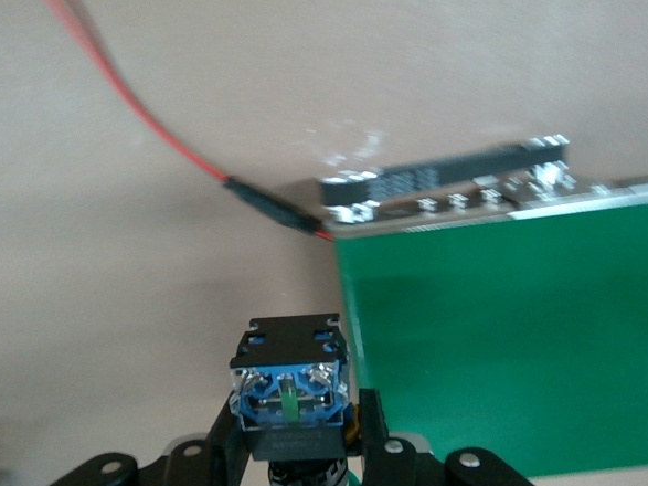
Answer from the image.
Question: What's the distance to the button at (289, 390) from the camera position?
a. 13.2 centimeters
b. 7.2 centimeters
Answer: a.

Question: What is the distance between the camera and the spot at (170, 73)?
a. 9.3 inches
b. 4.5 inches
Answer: a.

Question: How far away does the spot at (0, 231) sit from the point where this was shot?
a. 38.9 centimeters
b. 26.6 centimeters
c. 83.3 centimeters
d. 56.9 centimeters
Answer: b.

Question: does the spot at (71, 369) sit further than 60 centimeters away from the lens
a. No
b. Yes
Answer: a.

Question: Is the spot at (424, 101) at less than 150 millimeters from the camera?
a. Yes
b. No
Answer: b.

